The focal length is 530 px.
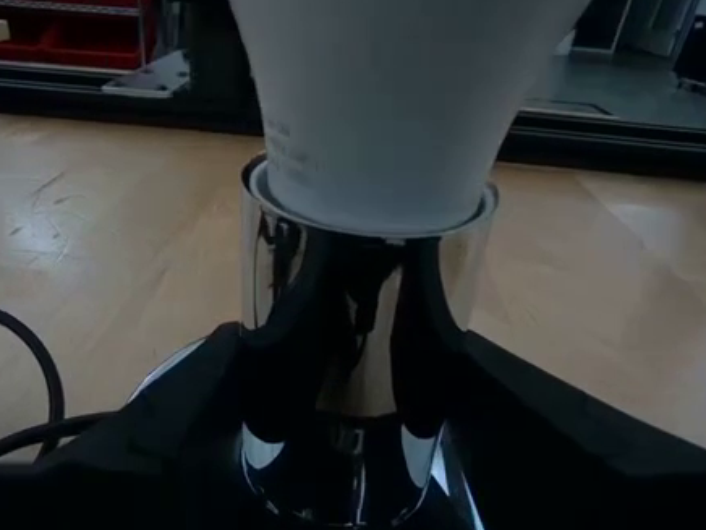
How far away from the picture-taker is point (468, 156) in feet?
0.267

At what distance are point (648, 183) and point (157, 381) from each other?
42.1 cm

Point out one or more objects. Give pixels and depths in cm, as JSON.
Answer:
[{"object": "socket", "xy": [363, 354], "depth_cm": 9.0}]

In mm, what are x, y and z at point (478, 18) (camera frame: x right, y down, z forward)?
(15, -30, 65)

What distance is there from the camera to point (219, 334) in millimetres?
99

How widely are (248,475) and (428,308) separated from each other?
0.174 ft

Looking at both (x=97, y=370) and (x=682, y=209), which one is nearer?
(x=97, y=370)

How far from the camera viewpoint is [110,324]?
0.625ft

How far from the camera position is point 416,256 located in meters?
0.084

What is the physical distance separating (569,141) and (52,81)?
0.431 metres

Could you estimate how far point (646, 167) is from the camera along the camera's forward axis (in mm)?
420

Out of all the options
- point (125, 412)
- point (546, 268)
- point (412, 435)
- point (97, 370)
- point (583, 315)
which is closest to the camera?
point (125, 412)

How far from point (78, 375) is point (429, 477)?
11.8cm

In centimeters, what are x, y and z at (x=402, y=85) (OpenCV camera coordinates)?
(0.6, -2.4, 7.1)

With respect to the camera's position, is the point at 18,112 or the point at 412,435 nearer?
the point at 412,435

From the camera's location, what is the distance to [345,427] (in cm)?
9.7

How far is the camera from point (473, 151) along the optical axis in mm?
81

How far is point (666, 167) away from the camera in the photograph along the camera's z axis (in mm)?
420
